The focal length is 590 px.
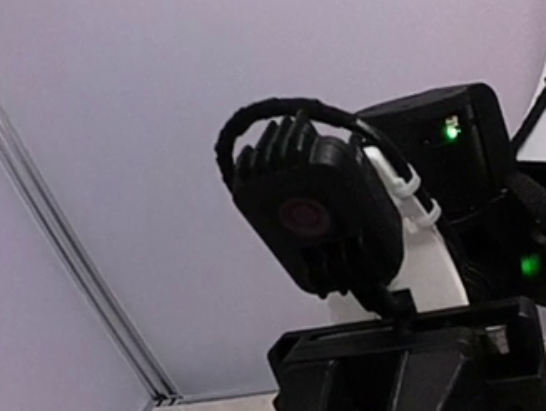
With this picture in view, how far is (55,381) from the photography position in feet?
2.644

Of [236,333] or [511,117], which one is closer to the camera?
[511,117]

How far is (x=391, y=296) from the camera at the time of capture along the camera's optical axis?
20.1cm

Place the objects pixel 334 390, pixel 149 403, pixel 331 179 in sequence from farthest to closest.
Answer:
pixel 149 403 > pixel 334 390 > pixel 331 179

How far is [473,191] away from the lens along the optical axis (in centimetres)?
24.8

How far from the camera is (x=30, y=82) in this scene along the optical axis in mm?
792

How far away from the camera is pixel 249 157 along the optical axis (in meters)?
0.160

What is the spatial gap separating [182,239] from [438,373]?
681 millimetres

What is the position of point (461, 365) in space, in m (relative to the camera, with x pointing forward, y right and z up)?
(0.159, 0.054, -0.045)

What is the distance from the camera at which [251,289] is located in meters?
0.814

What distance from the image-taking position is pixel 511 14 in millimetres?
551

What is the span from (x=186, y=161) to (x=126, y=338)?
34.6 cm

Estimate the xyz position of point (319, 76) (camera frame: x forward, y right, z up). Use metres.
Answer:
(0.652, 0.053, 0.145)

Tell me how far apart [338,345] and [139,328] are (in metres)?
0.786

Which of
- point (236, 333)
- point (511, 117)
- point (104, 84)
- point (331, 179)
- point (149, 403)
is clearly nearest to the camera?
point (331, 179)

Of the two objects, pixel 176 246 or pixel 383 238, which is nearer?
pixel 383 238

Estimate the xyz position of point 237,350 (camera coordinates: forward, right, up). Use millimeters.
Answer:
(875, -53, -218)

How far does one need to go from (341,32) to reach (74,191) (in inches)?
18.41

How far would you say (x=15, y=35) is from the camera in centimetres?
76.7

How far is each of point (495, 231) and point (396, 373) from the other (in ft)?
0.384

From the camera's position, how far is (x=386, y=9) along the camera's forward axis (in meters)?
0.594

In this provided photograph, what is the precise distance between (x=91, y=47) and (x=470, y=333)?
2.241ft
